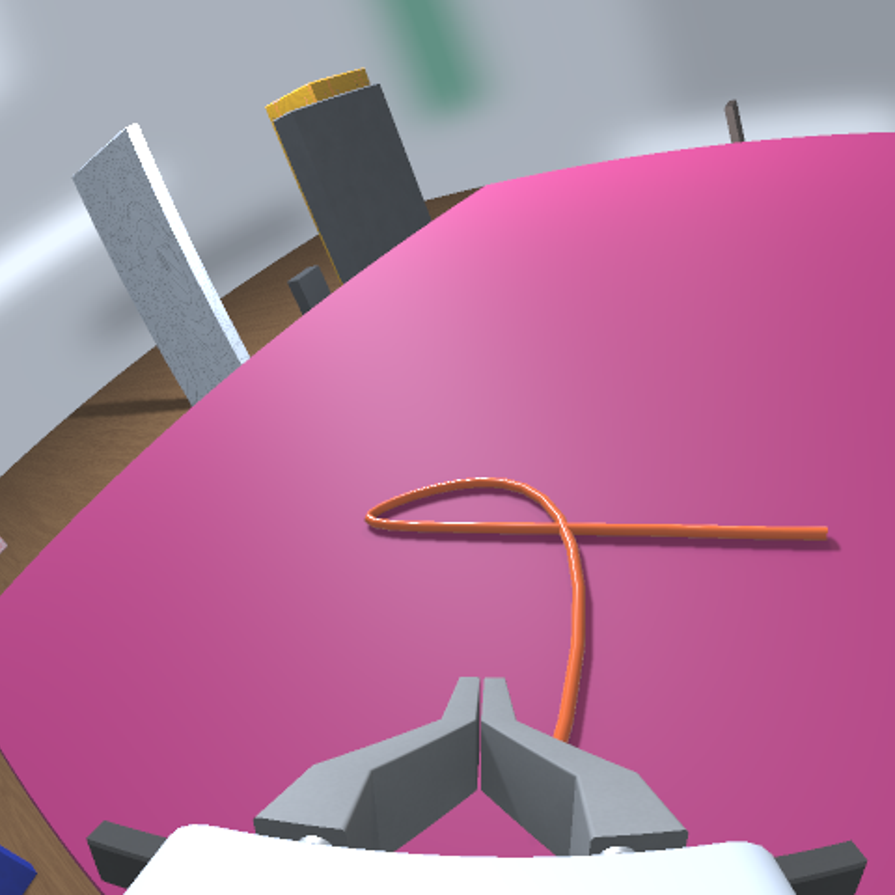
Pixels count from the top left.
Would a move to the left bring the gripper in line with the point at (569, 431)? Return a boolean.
False
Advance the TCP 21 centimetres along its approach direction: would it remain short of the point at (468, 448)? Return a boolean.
False
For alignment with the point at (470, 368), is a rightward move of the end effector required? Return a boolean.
False
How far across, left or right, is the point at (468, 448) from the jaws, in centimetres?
1 centimetre left.
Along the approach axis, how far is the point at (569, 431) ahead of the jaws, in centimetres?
~15 centimetres.
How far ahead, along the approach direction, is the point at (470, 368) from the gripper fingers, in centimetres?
~23 centimetres.
